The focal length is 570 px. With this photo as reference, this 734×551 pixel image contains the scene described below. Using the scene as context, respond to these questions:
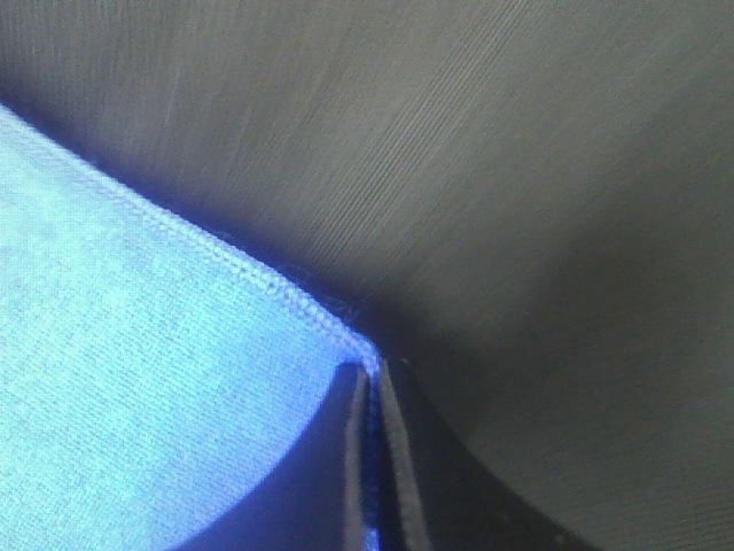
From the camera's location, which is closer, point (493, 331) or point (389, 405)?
point (389, 405)

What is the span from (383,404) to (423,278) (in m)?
0.046

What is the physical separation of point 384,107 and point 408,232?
0.100ft

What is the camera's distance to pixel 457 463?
80mm

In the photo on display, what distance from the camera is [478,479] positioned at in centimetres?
7.7

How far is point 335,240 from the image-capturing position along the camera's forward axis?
14.1 centimetres

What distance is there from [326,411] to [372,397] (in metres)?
0.013

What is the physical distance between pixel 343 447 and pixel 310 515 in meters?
0.018

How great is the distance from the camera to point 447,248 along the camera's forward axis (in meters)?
0.140

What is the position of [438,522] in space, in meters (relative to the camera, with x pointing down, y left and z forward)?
(0.030, -0.008, 0.065)

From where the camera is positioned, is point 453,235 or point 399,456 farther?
point 453,235

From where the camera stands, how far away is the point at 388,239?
5.52 inches

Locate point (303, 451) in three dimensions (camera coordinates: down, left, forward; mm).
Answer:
(28, 9, 83)

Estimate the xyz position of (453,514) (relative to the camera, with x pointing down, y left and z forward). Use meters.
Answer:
(0.030, -0.010, 0.067)

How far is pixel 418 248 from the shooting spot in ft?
0.460

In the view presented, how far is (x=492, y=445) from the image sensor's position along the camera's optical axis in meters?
0.145

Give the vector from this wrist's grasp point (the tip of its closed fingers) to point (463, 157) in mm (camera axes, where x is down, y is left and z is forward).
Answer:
(-55, -23, 18)

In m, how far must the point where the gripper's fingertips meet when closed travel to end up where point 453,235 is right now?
0.046

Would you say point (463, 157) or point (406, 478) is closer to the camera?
point (406, 478)

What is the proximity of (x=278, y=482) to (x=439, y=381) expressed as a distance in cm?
7.6

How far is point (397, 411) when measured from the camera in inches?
3.75

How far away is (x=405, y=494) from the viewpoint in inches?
2.88
